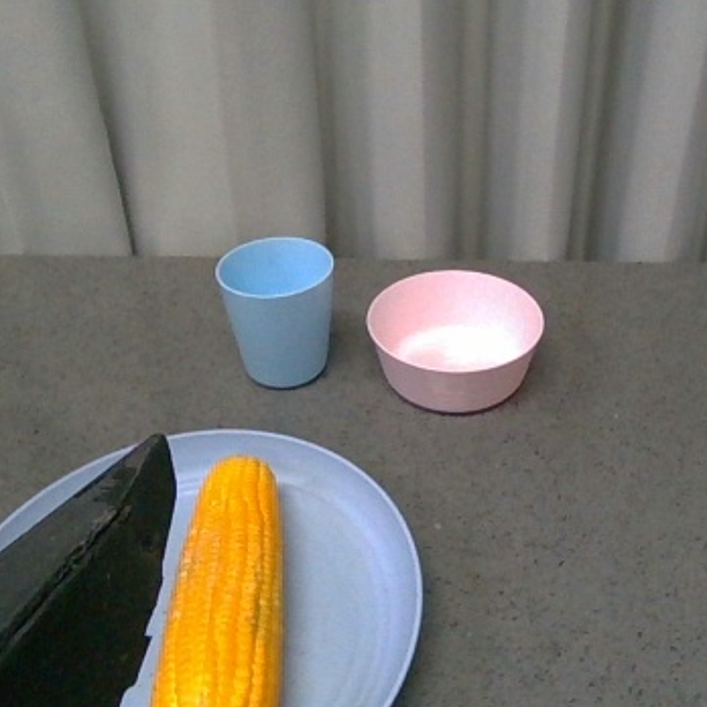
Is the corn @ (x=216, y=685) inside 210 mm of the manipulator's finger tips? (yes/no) no
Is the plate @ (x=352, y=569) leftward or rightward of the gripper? left
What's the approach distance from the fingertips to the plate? approximately 205 mm
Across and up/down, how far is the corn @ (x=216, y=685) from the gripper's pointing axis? 90 mm to the left, 228 mm down
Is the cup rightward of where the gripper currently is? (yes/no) no
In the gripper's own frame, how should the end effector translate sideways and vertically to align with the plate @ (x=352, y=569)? 45 mm to the left, 268 mm down
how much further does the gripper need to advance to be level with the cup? approximately 361 mm
